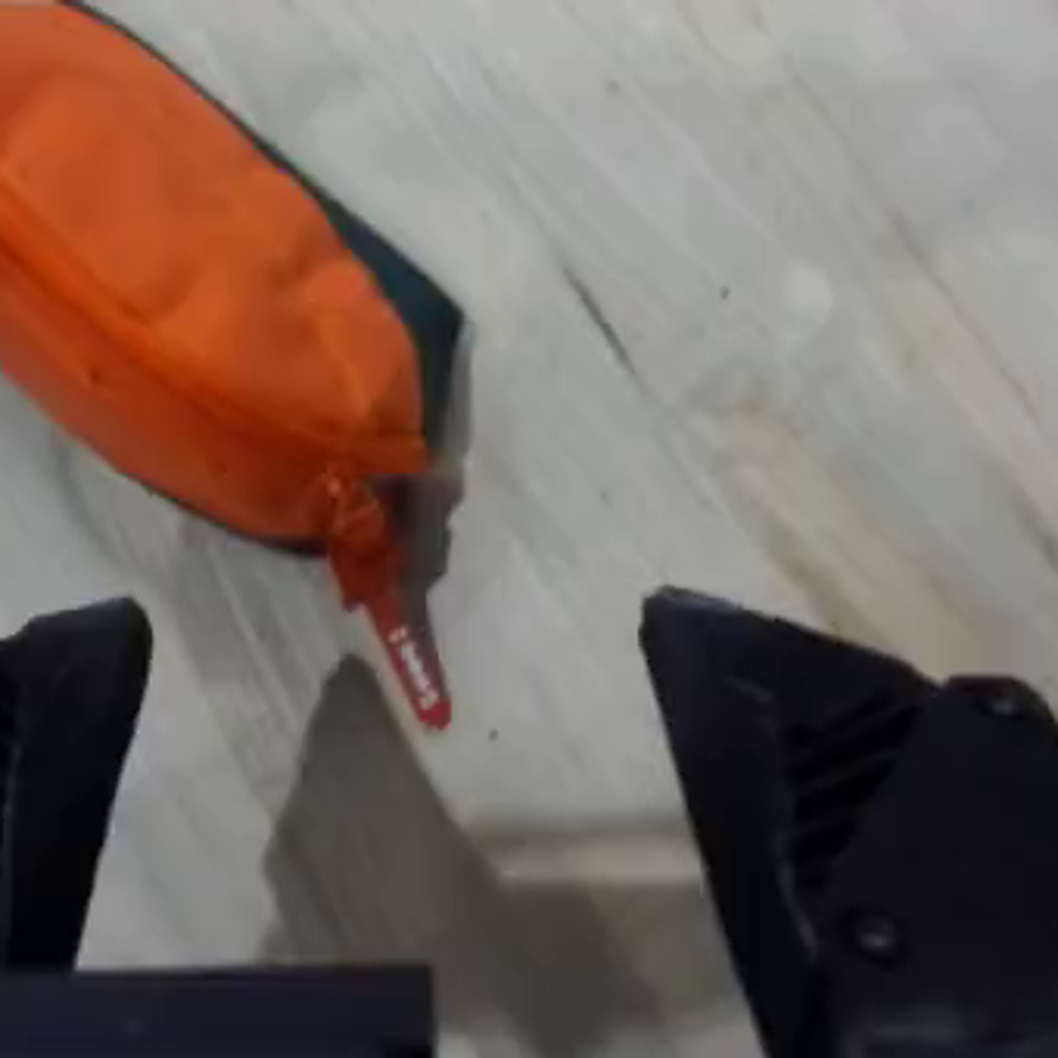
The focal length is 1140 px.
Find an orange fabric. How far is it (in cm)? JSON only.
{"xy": [132, 259], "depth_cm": 22.0}
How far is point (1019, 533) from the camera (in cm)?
23.9
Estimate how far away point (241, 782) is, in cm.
28.8
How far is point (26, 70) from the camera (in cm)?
23.7
